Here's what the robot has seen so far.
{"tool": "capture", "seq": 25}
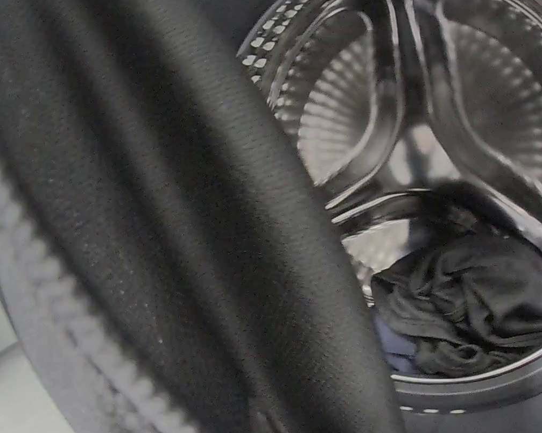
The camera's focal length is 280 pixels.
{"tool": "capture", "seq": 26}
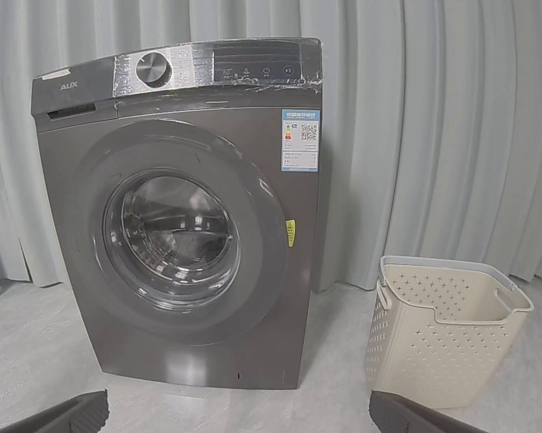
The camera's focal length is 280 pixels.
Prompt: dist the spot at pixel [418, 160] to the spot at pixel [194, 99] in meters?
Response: About 0.962 meters

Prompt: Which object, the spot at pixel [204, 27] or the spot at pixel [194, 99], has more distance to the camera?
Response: The spot at pixel [204, 27]

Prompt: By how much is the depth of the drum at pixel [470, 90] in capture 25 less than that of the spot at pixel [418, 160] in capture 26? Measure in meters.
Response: 0.812 meters

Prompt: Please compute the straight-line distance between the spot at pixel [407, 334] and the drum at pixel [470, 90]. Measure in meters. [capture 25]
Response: About 0.281 meters

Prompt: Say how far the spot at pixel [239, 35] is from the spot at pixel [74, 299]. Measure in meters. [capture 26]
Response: About 1.319 meters

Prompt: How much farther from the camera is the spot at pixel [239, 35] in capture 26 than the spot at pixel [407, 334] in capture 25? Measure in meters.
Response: 0.708 meters

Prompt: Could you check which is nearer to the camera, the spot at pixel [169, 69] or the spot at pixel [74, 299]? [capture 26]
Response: The spot at pixel [169, 69]

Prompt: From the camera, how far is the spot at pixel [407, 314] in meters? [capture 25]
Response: About 0.247 meters

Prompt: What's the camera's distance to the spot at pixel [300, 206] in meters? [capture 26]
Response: About 0.542 meters

